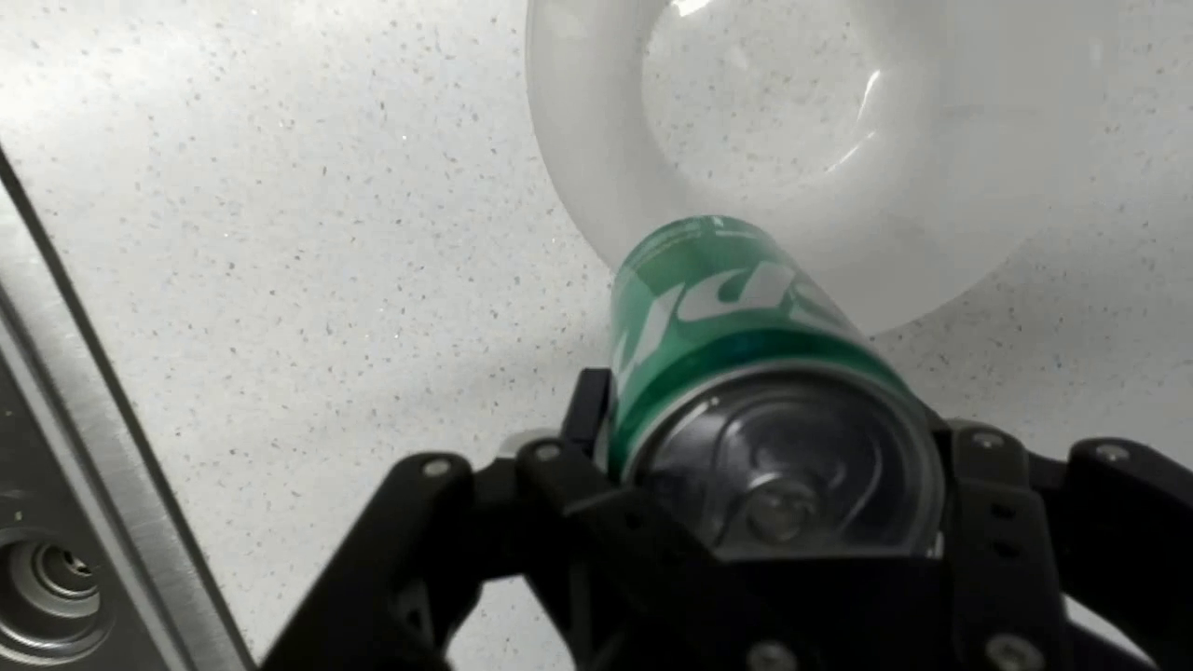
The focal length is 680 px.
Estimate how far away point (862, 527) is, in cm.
12.8
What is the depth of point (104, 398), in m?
0.335
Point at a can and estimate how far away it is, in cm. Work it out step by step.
Pixel: (772, 436)
Endpoints: (614, 382), (912, 393)
Span in the image = sqrt((912 - 614)**2 + (393 - 382)**2) = 298 px
Physical span ~ 5.6 cm
Distance = focal length * physical span / span in the image = 680 * 5.6 / 298 = 12.8 cm
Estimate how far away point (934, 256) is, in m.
0.311
